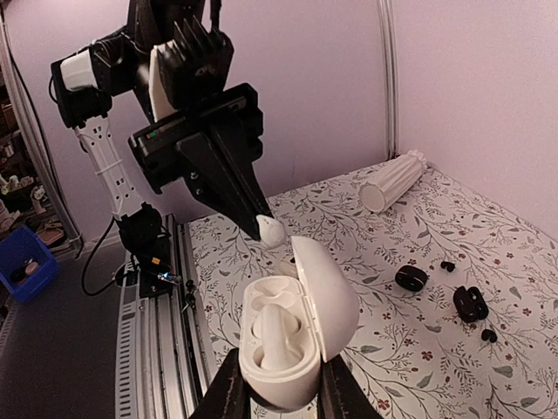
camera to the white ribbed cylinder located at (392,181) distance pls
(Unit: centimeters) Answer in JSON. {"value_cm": 64.0}
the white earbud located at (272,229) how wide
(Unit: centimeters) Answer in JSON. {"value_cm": 1.5}
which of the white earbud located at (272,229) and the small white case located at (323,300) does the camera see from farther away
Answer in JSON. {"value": "white earbud"}
